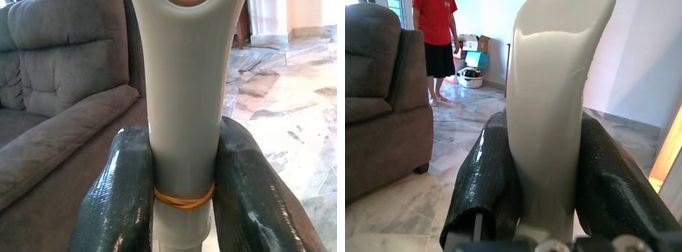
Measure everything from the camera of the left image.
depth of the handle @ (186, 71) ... 6 cm
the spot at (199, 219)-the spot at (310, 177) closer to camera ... The spot at (199, 219)
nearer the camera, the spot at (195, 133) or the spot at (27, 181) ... The spot at (195, 133)
